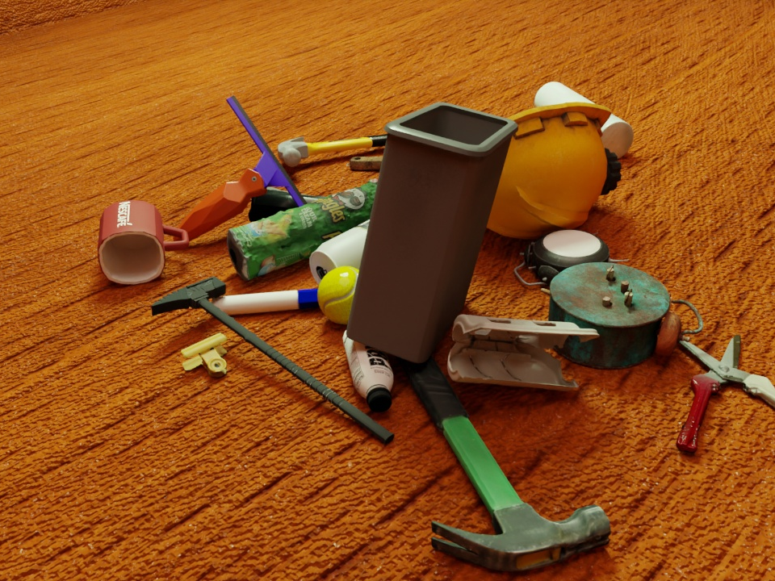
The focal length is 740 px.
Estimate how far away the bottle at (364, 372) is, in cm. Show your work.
Edges: (343, 332), (387, 409)
Actual size across the line of sight ~ 9.1 cm
Size in pixels = sqrt((387 - 343)**2 + (409 - 332)**2) = 89 px
Depth = focal length * actual size / size in pixels = 740 * 9.1 / 89 = 75.7 cm
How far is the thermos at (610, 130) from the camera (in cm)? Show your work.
Edges: (539, 88), (631, 145)
Actual size across the line of sight ~ 18.3 cm
Size in pixels = sqrt((631 - 539)**2 + (145 - 88)**2) = 108 px
Depth = focal length * actual size / size in pixels = 740 * 18.3 / 108 = 125.4 cm
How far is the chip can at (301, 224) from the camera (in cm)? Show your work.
Edges: (230, 257), (373, 203)
Actual size across the line of sight ~ 20.3 cm
Size in pixels = sqrt((373 - 230)**2 + (257 - 203)**2) = 153 px
Depth = focal length * actual size / size in pixels = 740 * 20.3 / 153 = 98.2 cm
